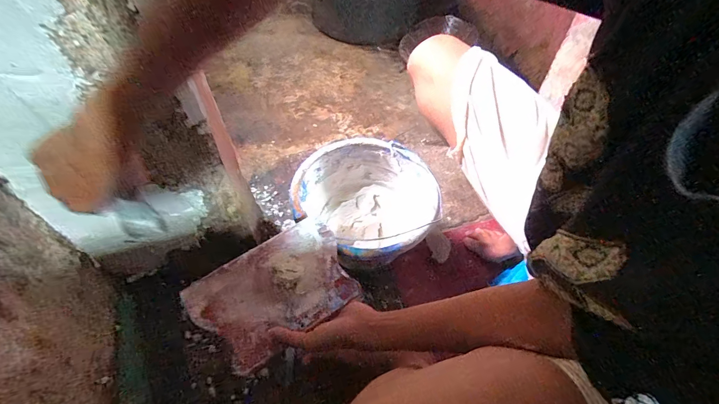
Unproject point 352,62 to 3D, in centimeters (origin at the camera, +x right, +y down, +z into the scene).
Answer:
(-2.4, -46.7, 115.1)

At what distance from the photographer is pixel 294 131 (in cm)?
94.0

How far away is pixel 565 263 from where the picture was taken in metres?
0.228

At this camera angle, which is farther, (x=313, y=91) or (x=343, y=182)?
(x=313, y=91)

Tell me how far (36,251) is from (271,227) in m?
0.370

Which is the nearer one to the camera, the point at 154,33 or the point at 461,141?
the point at 154,33

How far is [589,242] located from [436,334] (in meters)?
0.208

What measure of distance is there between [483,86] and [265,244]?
397 millimetres

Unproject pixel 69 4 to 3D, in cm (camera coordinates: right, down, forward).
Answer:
(-23.9, -16.3, 28.6)

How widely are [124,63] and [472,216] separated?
0.655 m

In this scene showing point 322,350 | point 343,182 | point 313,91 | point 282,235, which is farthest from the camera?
point 313,91

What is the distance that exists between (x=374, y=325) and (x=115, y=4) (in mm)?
400

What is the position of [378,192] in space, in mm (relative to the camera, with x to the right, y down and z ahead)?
(39, -20, 692)

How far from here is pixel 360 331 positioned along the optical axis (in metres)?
0.407

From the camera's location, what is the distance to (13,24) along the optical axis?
0.948 ft

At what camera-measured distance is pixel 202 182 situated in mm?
480

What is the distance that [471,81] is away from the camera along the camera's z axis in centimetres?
52.2

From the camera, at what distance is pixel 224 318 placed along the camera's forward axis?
0.434m

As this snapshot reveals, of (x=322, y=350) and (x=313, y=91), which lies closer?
(x=322, y=350)

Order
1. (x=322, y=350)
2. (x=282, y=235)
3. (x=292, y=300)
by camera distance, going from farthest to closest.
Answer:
(x=282, y=235)
(x=292, y=300)
(x=322, y=350)

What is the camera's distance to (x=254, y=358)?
16.07 inches

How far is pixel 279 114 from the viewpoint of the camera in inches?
38.68

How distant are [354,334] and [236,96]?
86.1 cm
